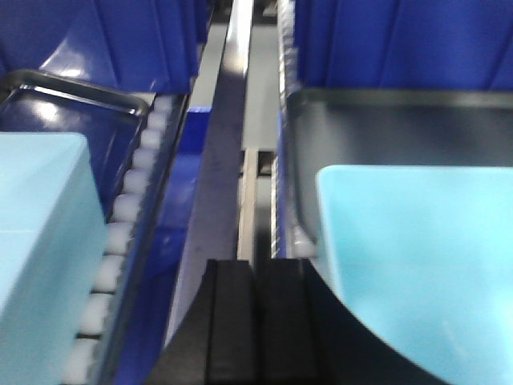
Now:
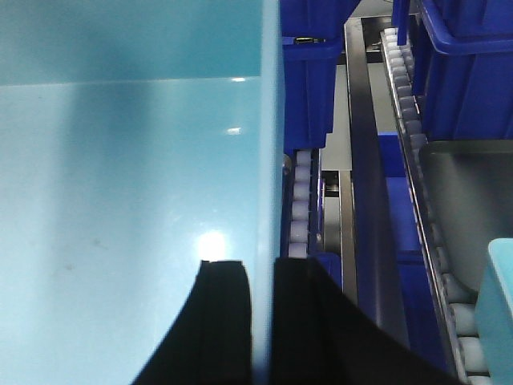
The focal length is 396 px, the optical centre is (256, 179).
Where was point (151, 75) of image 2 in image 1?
out of view
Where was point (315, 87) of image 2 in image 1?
[163, 10]
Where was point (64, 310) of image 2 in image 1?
out of view
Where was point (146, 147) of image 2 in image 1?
out of view
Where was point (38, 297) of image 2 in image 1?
out of view
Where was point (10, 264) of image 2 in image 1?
out of view
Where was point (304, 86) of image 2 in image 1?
[150, 9]
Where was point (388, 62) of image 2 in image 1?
[280, 21]
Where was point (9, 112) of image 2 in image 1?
out of view
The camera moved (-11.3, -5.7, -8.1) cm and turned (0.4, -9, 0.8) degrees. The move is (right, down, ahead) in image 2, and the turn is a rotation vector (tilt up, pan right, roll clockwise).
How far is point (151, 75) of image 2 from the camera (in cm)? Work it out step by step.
In image 1: out of view, so can't triangulate
Estimated depth ~ 24.4 cm
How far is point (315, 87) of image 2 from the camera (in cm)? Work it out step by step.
In image 1: (163, 10)
Lens distortion: small
Without the rotation = (163, 10) rotated by (-0.4, 9, -0.8) degrees = (225, 18)
Shift in x = 225 - 315 = -90 px
Pixels from centre = 225 - 256 = -31 px
Depth = (focal length * move right - pixels from centre * move ahead) / shift = (396 * (-11.3) - (-31) * (-8.1)) / (-90) = (-4474.8 - 251.1) / (-90) = -4725.9 / (-90) = 52.5 cm
